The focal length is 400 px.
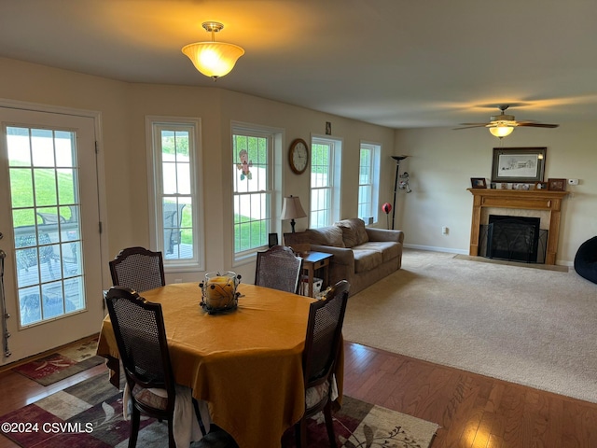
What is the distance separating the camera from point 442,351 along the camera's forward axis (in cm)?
357

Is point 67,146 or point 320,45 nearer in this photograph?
point 320,45

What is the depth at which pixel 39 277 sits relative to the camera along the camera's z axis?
11.0 feet

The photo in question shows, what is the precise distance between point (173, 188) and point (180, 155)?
0.36 m

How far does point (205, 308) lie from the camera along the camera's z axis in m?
2.38

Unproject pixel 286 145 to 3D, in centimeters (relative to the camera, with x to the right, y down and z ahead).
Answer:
(-15, -104, 524)

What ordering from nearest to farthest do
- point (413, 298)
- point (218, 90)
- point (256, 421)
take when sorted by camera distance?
1. point (256, 421)
2. point (218, 90)
3. point (413, 298)

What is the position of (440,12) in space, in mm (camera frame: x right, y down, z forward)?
(755, -1122, 2102)

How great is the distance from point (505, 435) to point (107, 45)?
12.0 ft

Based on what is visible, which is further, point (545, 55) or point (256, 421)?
point (545, 55)

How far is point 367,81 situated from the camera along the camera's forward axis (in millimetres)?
3816

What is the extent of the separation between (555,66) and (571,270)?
472cm

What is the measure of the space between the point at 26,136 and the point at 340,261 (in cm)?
349

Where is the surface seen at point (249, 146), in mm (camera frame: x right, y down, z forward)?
(-597, -949, 4824)

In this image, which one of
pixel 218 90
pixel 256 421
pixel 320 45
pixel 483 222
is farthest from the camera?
pixel 483 222

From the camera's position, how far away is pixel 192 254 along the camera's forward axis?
4379 mm

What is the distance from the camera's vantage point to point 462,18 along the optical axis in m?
2.18

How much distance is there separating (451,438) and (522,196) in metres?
5.90

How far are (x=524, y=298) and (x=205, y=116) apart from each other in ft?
14.9

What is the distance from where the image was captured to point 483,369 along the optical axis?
3.27 m

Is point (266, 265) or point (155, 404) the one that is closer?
point (155, 404)

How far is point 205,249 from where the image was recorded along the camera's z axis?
4.36m

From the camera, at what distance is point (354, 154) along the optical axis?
22.7 feet
